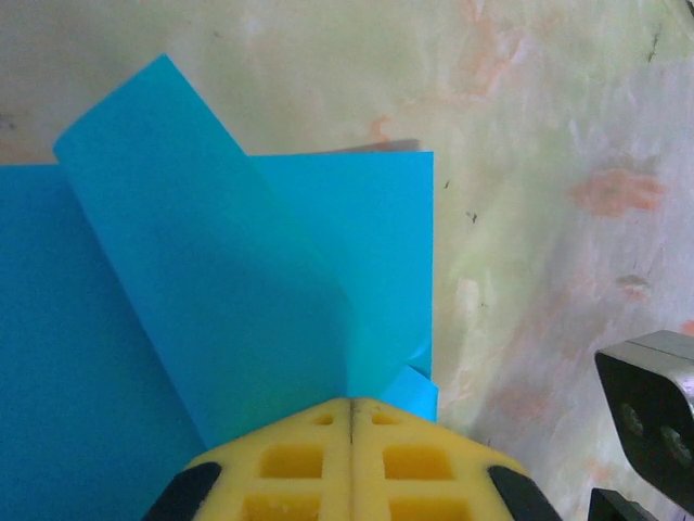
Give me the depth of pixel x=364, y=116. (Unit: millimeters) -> 90
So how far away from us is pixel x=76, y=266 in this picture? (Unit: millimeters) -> 57
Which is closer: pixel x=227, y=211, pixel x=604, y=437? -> pixel x=227, y=211
